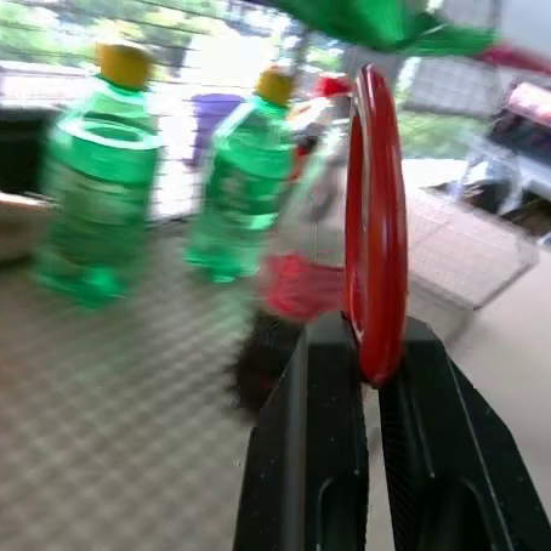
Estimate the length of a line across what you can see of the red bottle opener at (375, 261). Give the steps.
Actual span ≈ 4.8 cm
Opposite edges: (374, 382), (378, 72)
Span in the image = √((378 − 374)² + (382 − 72)²) = 310 px
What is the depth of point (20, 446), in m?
0.216
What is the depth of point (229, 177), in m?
0.335
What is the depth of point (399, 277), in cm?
6.7
